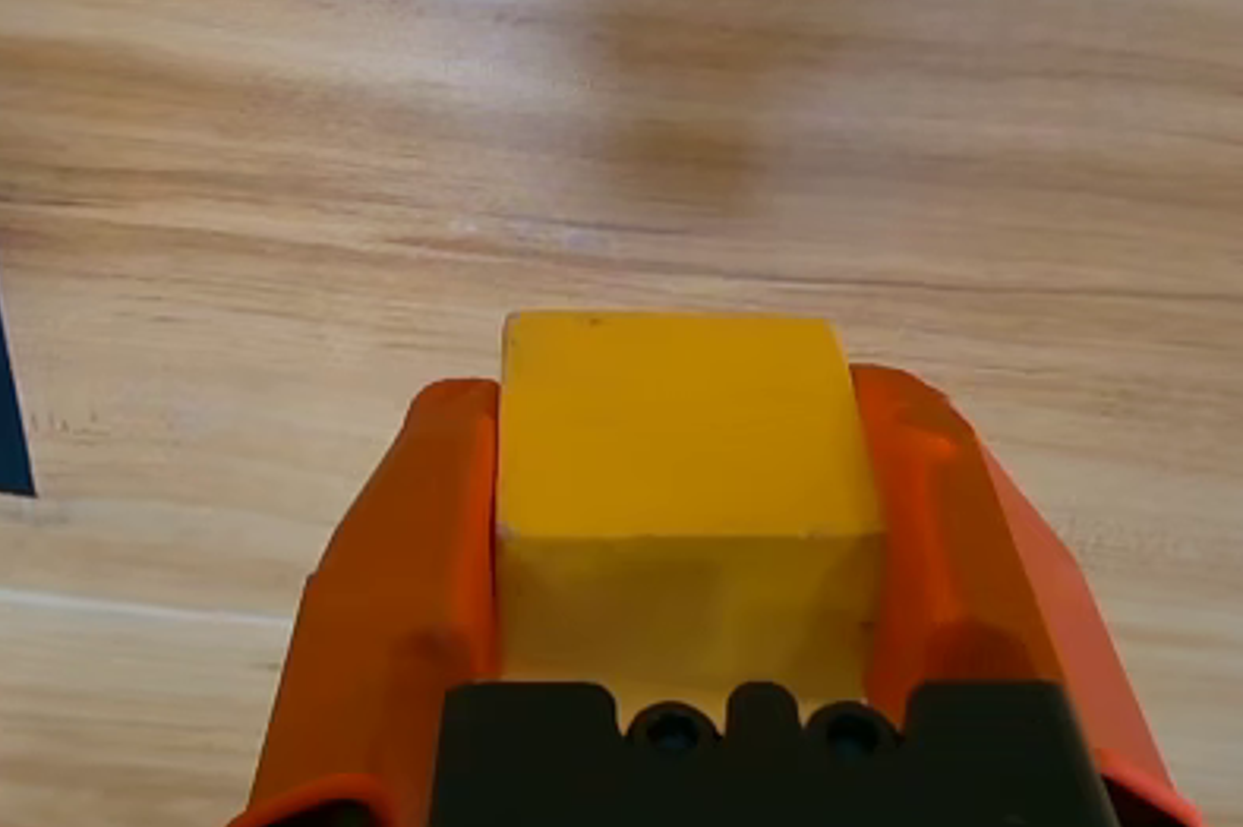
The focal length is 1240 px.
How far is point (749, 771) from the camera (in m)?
0.076
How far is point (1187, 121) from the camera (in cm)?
19.6
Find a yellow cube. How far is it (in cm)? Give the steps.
Position in the image: (689, 509)
Edges: (496, 514), (878, 514)
Apparent size = 878 − 496 = 382 px
Actual size ≈ 3.8 cm
Distance from the camera = focal length × actual size / apparent size = 1240 × 3.8 / 382 = 12.3 cm
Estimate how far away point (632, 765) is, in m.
0.077
